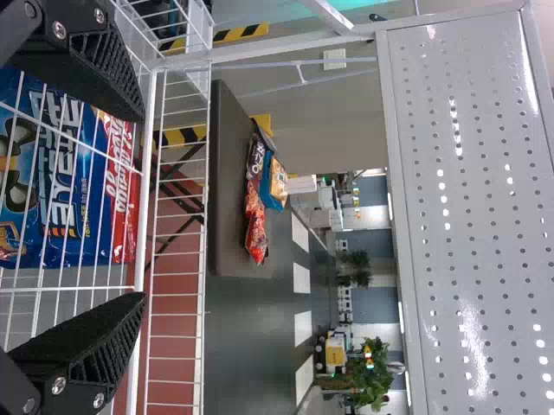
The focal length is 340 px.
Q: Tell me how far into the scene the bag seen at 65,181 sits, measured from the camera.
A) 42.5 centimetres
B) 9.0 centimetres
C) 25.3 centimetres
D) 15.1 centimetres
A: A)
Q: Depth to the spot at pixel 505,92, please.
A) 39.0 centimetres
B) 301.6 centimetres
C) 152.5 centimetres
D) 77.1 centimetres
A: A)
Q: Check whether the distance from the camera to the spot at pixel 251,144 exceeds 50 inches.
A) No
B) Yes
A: B)
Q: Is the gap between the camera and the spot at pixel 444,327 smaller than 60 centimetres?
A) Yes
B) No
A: A)
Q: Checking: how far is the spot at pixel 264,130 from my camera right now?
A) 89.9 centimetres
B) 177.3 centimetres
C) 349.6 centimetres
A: B)
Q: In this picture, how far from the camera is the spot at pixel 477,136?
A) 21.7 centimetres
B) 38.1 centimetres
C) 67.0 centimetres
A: B)
